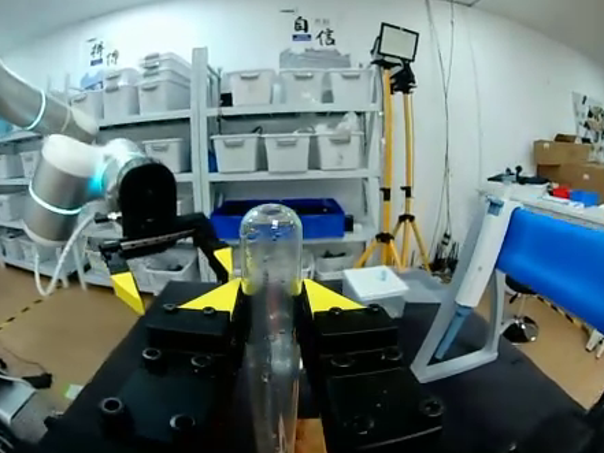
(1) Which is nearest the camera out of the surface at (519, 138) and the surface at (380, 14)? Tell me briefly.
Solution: the surface at (380, 14)
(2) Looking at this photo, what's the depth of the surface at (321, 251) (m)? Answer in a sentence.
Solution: It's roughly 2.33 meters from the lens.
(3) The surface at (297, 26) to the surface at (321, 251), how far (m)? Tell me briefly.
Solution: Roughly 1.89 meters.
